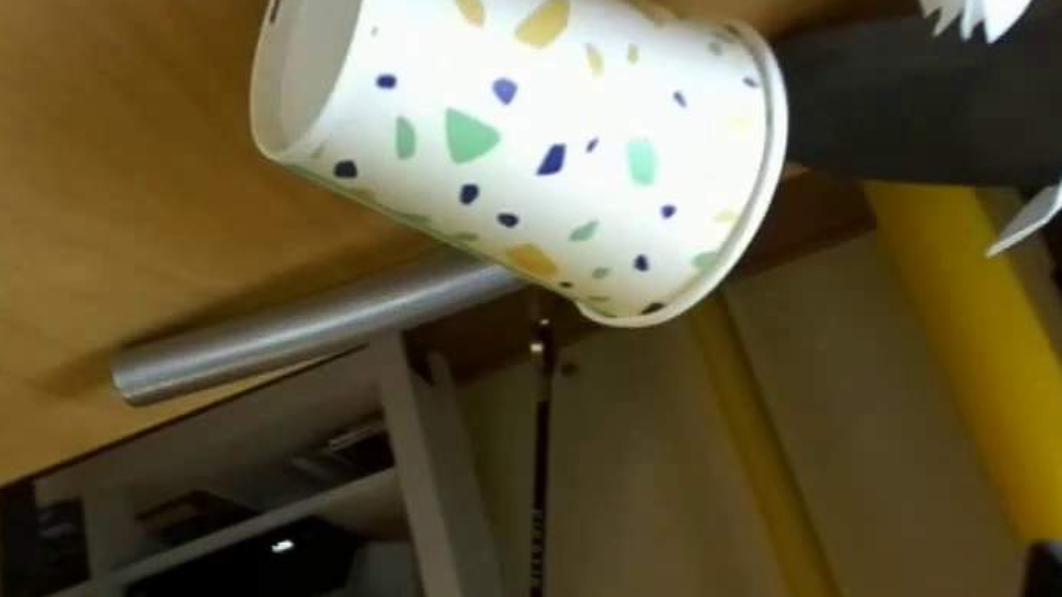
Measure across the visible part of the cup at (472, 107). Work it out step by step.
Physical size ≈ 12.3 cm
Opposite edges: (260, 37), (768, 206)
Size in pixels = √((768 - 260)² + (206 - 37)²) = 535 px
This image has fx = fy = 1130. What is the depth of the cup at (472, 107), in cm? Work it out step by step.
Distance = focal length · physical size / size in pixels = 1130 · 12.3 / 535 = 26.0 cm
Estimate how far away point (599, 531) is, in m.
1.942
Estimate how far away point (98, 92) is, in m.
0.296
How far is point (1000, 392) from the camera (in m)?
0.686
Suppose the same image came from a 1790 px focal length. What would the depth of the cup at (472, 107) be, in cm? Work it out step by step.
Distance = focal length · physical size / size in pixels = 1790 · 12.3 / 535 = 41.2 cm
